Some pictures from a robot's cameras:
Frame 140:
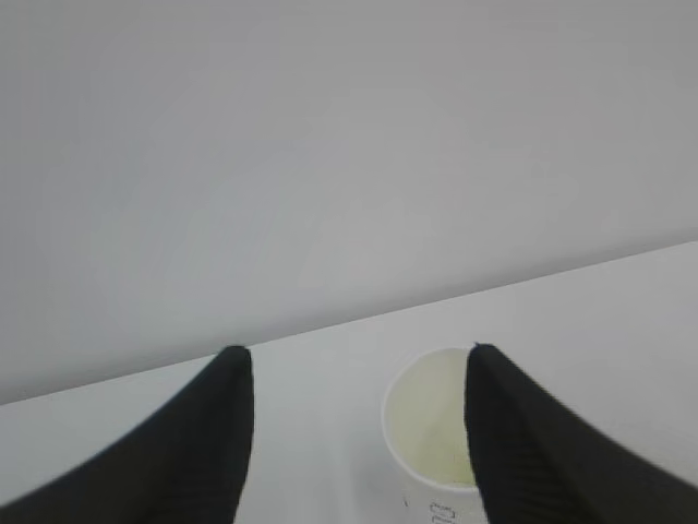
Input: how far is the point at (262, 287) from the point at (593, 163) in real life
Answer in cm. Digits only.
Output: 31.3
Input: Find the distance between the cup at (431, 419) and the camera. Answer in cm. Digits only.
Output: 31.5
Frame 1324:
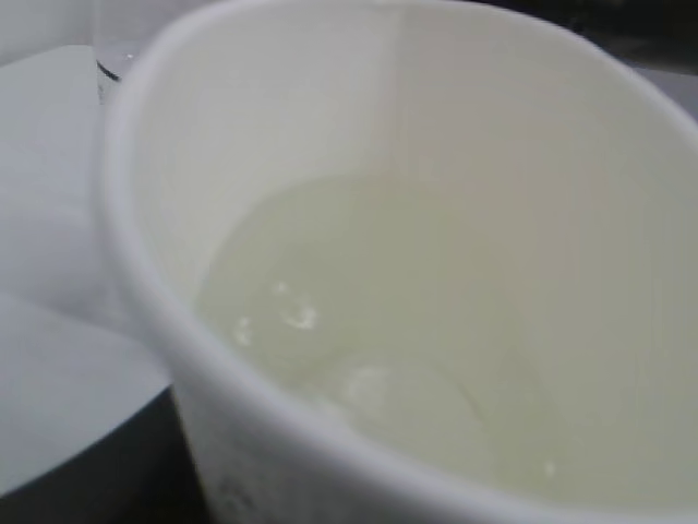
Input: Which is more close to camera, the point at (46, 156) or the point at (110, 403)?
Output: point at (110, 403)
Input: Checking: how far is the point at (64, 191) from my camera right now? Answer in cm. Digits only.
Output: 29.3
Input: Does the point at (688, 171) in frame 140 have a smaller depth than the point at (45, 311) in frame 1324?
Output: No.
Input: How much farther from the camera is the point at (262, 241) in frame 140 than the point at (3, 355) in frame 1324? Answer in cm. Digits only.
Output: 24.5
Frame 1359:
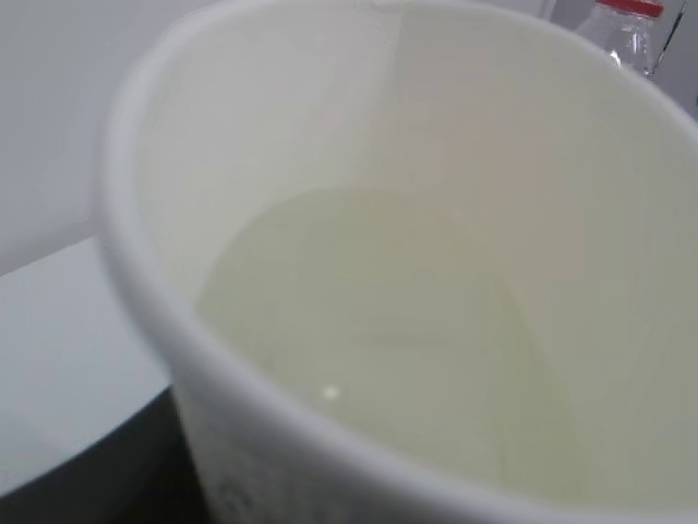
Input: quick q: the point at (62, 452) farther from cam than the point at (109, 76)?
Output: No.
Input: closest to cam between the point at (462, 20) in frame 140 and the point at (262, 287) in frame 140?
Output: point at (462, 20) in frame 140
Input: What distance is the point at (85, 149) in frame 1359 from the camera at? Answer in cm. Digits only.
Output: 29.6
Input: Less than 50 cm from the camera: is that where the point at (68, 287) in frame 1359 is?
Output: Yes.
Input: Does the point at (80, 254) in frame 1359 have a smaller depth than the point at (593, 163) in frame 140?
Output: Yes.
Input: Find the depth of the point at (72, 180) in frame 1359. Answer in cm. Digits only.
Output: 29.9
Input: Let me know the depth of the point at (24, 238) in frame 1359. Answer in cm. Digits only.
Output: 29.0
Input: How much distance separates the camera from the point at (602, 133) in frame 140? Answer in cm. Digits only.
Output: 45.9
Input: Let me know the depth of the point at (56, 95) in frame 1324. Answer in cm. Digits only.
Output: 37.2
